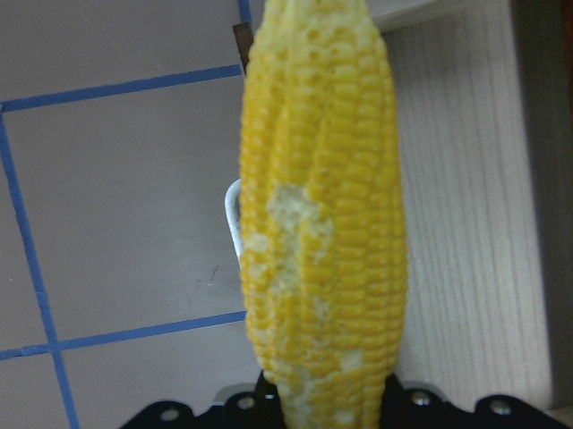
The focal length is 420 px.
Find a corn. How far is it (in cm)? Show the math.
Pixel: (323, 259)
Opposite edges: (241, 215), (402, 213)
Span in the image = √((402 - 241)² + (215 - 213)²) = 161 px
Physical span ≈ 4.4 cm
Depth = focal length × physical span / span in the image = 420 × 4.4 / 161 = 11.5 cm
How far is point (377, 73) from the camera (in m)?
0.10
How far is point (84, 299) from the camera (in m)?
0.42
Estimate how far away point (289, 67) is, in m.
0.10
